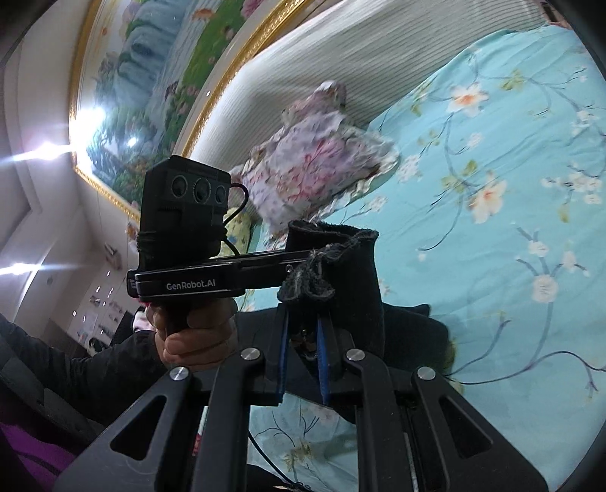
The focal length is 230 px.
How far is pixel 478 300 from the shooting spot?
6.72 inches

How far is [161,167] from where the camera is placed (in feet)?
0.44

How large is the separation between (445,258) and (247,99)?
57.7 cm

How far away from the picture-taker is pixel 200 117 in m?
0.77

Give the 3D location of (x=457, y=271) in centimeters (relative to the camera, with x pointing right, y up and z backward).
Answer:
(17.1, -2.4, -21.2)

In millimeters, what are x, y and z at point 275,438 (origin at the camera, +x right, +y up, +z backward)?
(-38, -286, -266)

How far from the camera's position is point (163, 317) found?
0.495 ft

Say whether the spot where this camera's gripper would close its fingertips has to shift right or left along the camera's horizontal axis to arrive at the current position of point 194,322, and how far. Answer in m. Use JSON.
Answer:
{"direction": "left", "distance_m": 0.082}

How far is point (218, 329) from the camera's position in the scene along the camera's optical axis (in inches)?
6.60

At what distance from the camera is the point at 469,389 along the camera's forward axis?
13.2 cm

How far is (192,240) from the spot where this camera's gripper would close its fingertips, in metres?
0.10

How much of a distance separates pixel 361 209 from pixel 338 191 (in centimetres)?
9.8

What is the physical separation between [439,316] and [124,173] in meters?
1.67

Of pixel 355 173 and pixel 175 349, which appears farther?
pixel 355 173

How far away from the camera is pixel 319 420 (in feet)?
0.80

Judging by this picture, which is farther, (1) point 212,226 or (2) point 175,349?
(1) point 212,226

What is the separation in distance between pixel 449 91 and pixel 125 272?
3548 millimetres

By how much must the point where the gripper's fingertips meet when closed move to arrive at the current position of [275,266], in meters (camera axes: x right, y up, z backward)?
(-0.015, 0.027, -0.003)

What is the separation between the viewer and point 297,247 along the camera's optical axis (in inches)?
5.96

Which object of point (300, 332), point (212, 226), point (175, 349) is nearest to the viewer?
point (300, 332)

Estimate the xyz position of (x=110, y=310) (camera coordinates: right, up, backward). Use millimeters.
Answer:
(-2485, -795, -2218)

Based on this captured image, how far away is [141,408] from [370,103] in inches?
24.25

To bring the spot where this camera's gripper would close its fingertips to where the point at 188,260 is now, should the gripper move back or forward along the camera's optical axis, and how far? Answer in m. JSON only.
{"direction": "forward", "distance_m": 0.036}

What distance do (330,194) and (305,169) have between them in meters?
0.08

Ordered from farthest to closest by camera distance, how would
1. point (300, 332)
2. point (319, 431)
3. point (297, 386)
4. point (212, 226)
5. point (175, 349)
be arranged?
point (297, 386) > point (319, 431) > point (212, 226) > point (175, 349) > point (300, 332)

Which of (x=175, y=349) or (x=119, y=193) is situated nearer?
(x=175, y=349)

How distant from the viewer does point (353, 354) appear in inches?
3.12
